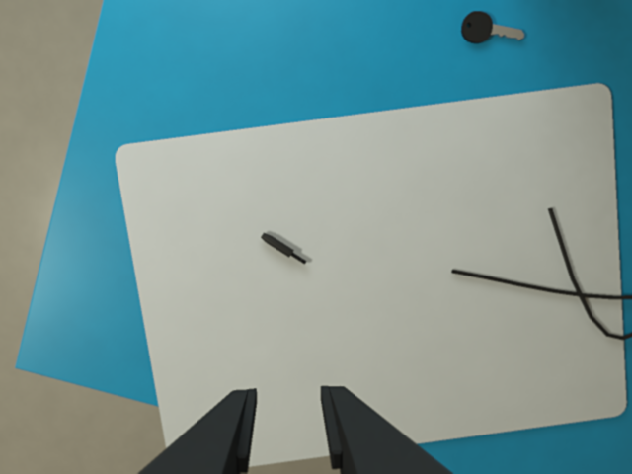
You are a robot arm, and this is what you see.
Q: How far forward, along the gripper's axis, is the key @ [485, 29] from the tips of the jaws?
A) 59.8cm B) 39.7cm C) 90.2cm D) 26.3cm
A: D) 26.3cm
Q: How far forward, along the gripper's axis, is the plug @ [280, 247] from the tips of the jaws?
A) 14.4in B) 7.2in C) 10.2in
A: C) 10.2in
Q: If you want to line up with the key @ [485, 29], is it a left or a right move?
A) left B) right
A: B) right
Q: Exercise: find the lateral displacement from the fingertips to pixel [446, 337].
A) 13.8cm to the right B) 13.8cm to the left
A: A) 13.8cm to the right
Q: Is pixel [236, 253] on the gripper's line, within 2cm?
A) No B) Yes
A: A) No
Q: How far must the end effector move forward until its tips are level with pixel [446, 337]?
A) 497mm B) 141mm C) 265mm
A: C) 265mm
